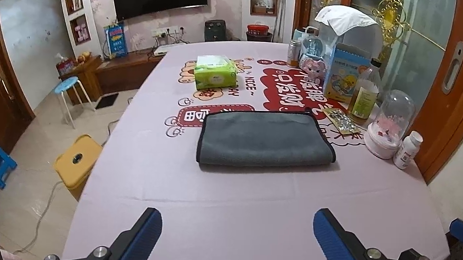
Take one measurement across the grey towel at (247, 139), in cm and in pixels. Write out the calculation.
Actual size ≈ 30.3 cm
Endpoints: (198, 139), (327, 139)
Size in the image = 327 - 198 = 129 px
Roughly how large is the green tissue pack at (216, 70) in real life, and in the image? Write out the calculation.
Actual size ≈ 13.8 cm
Endpoints: (193, 73), (237, 69)
Size in the image = sqrt((237 - 193)^2 + (73 - 69)^2) = 44 px
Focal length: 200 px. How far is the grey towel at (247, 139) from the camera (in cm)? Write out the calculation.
Depth = focal length * actual size / size in the image = 200 * 30.3 / 129 = 47.0 cm
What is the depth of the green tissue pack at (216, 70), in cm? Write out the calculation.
Depth = focal length * actual size / size in the image = 200 * 13.8 / 44 = 62.7 cm
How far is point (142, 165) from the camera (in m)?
0.429
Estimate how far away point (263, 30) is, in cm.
169.2
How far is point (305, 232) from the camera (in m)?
0.326
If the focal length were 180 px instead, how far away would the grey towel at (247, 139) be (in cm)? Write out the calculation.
Depth = focal length * actual size / size in the image = 180 * 30.3 / 129 = 42.3 cm
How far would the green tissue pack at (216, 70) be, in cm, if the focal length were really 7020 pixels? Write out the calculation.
Depth = focal length * actual size / size in the image = 7020 * 13.8 / 44 = 2201.7 cm
